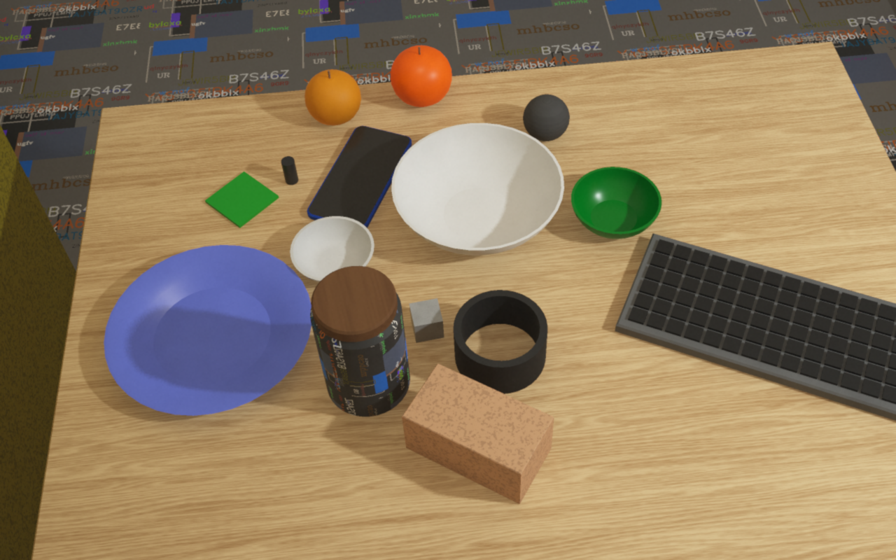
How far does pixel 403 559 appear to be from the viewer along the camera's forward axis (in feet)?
3.002

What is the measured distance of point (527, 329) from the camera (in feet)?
3.447

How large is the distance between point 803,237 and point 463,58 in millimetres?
1285

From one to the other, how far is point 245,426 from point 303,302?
0.467ft

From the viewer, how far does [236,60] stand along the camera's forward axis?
7.544 ft

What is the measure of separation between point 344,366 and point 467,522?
17.8 centimetres

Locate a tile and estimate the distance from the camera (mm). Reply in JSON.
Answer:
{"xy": [241, 199], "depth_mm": 1177}

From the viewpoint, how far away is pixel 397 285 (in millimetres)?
1100

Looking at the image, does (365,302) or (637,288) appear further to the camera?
(637,288)

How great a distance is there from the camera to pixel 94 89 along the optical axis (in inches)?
88.92

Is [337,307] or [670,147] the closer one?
[337,307]

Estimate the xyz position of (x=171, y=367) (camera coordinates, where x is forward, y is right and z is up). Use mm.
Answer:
(1042, -276, -87)

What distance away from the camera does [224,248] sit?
1.114 meters

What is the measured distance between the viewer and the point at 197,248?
3.656 ft

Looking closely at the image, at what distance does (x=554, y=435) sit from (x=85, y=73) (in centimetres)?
169.5

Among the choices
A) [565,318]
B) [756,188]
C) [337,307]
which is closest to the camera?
[337,307]

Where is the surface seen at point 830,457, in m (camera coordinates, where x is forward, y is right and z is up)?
(0.960, 0.353, -0.164)

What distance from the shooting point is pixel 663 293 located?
1060 millimetres
